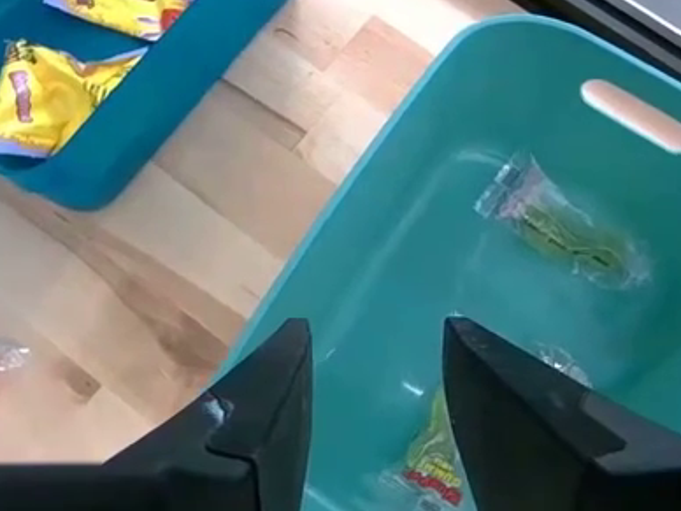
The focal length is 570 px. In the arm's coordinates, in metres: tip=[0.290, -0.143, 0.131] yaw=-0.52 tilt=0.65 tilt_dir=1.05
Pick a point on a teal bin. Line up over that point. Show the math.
Teal bin: at (404, 262)
Where the gripper would land: (364, 390)
Gap right in the image ≈ 0.018 m
Gap up in the image ≈ 0.055 m
Image right, in the arm's axes = (cos(yaw), sin(yaw)) = (cos(-0.52), sin(-0.52)) = (0.868, -0.497)
Image up, in the arm's axes = (-sin(yaw), cos(yaw)) = (0.497, 0.868)
Move = gap right * image right + gap up * image up = 0.018 * (0.868, -0.497) + 0.055 * (0.497, 0.868) = (0.043, 0.039) m
New position = tip + move = (0.290, -0.143) + (0.043, 0.039) = (0.333, -0.104) m
Length of the move = sqrt(0.043^2 + 0.039^2) = 0.058 m
Lined up to begin with (within 0.02 m)? 0.058 >= 0.02, so no
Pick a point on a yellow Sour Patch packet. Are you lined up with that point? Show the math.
Yellow Sour Patch packet: at (53, 88)
Where the gripper would land: (364, 390)
Gap right in the image ≈ -0.138 m
Gap up in the image ≈ 0.128 m
Image right, in the arm's axes = (cos(yaw), sin(yaw)) = (cos(-0.52), sin(-0.52)) = (0.868, -0.497)
Image up, in the arm's axes = (-sin(yaw), cos(yaw)) = (0.497, 0.868)
Move = gap right * image right + gap up * image up = -0.138 * (0.868, -0.497) + 0.128 * (0.497, 0.868) = (-0.056, 0.180) m
New position = tip + move = (0.290, -0.143) + (-0.056, 0.180) = (0.234, 0.037) m
Length of the move = sqrt((-0.056)^2 + 0.180^2) = 0.189 m
Lined up (within 0.02 m)? 0.189 >= 0.02, so no
